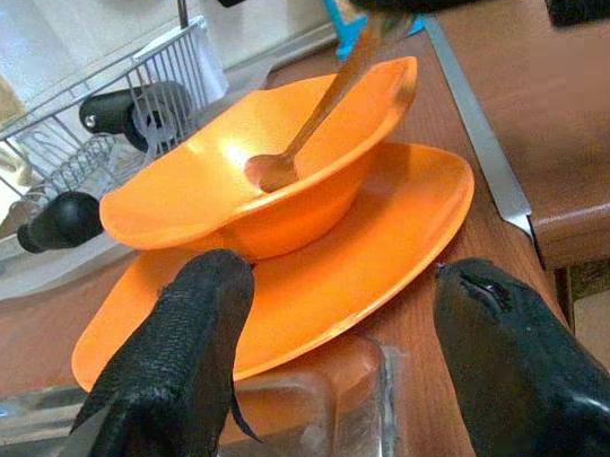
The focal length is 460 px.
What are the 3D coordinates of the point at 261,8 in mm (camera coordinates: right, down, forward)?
(-69, -348, 719)

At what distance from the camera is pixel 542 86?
1.032ft

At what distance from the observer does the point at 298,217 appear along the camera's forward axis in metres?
0.21

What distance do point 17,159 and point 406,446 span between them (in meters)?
0.47

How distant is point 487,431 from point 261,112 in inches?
11.93

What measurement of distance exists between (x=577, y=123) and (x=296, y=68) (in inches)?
19.35

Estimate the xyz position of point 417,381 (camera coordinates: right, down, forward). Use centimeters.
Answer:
(4.2, 5.8, 17.1)

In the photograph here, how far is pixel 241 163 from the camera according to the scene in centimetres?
33.8

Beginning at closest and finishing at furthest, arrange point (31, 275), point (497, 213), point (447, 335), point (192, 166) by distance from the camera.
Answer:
point (447, 335) < point (497, 213) < point (192, 166) < point (31, 275)

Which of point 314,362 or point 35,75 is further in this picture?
point 35,75

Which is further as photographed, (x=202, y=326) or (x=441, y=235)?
(x=441, y=235)

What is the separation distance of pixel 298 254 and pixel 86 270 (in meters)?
0.22

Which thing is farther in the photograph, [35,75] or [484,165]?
[35,75]

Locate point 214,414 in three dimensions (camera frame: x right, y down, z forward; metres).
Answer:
(-0.015, 0.030, 0.072)

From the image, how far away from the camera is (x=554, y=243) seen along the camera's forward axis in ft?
0.71

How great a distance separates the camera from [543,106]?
0.29 meters

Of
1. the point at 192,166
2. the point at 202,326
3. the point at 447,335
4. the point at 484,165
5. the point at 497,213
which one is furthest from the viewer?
the point at 192,166

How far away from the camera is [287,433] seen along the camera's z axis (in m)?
0.17

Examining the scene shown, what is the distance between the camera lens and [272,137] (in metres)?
0.34

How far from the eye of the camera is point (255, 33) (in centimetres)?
74.2

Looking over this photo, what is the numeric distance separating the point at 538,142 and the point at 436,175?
6.8 centimetres

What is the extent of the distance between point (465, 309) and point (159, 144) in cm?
47.4

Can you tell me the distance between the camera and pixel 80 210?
366 mm
